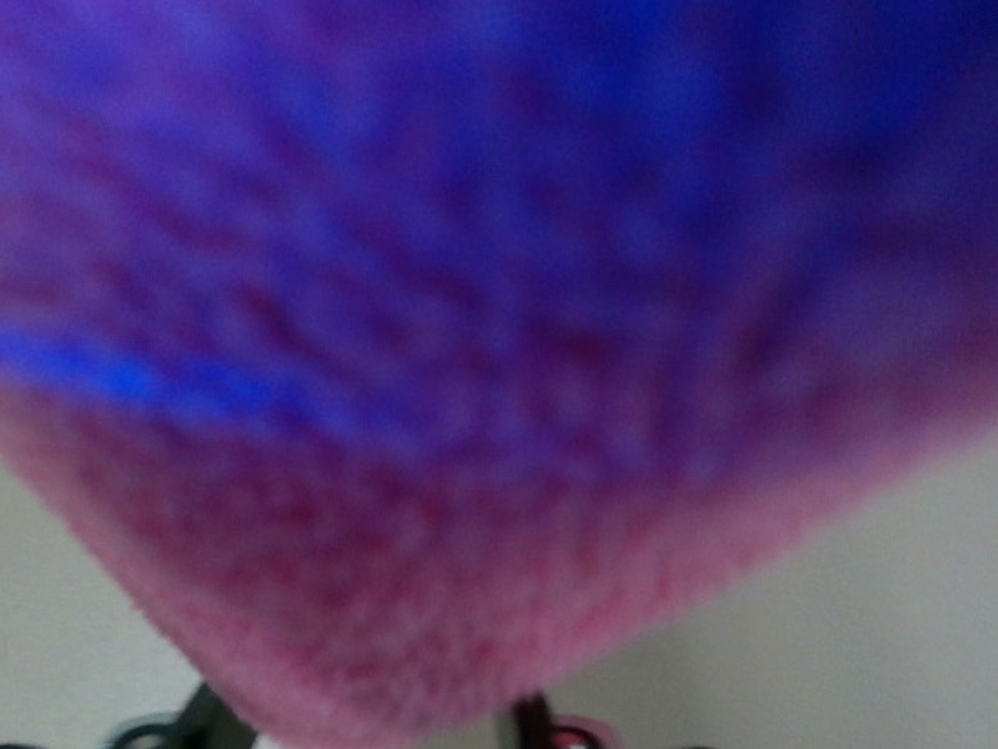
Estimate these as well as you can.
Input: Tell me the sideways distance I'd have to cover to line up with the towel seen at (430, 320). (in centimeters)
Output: right: 1 cm
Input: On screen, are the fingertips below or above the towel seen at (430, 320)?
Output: below
